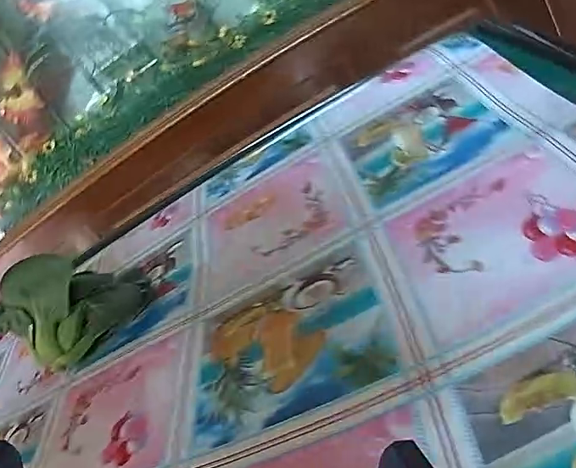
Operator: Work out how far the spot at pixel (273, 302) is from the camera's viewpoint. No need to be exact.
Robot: The spot at pixel (273, 302) sits about 14 inches away.
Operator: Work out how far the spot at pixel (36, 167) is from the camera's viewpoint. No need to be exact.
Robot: The spot at pixel (36, 167) sits about 51 inches away.
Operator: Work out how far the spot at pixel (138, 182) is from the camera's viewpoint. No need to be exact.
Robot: The spot at pixel (138, 182) sits about 50 inches away.
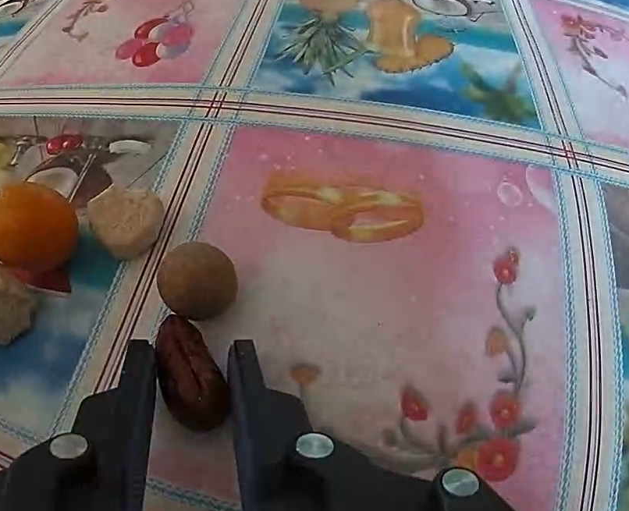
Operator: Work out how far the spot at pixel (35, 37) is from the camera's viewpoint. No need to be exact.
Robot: The spot at pixel (35, 37) sits about 9 inches away.
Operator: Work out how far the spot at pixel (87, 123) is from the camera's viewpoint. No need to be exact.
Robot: The spot at pixel (87, 123) sits about 7 inches away.
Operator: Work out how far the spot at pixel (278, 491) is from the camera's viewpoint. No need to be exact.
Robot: The spot at pixel (278, 491) sits about 3 inches away.
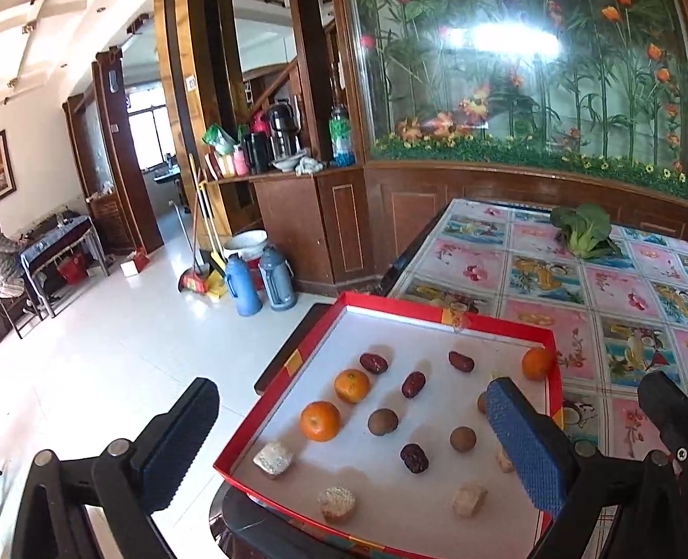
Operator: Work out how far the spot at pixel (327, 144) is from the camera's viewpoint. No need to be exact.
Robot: The spot at pixel (327, 144) sits about 62 inches away.
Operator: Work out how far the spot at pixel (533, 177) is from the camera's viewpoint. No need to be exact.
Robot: The spot at pixel (533, 177) sits about 45 inches away.
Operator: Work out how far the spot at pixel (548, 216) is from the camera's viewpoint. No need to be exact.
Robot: The spot at pixel (548, 216) sits about 25 inches away.
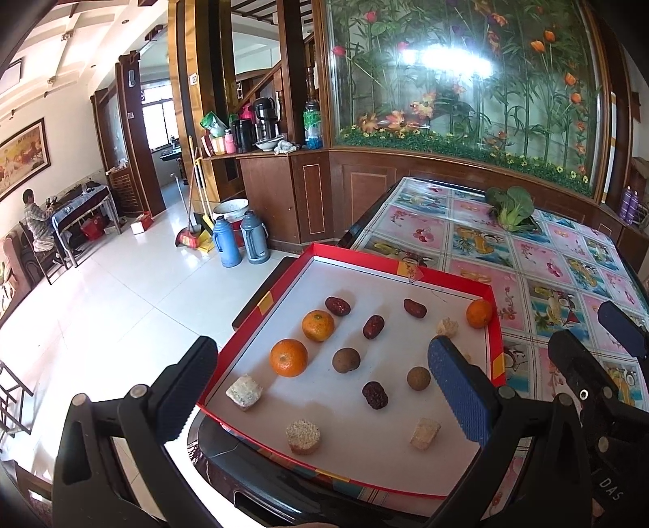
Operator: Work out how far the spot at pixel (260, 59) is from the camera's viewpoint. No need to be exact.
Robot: The spot at pixel (260, 59) sits about 135 inches away.
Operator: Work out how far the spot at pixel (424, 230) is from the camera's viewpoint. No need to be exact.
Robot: The spot at pixel (424, 230) sits about 18 inches away.
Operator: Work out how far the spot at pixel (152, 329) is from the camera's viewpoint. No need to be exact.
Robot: The spot at pixel (152, 329) sits about 50 inches away.
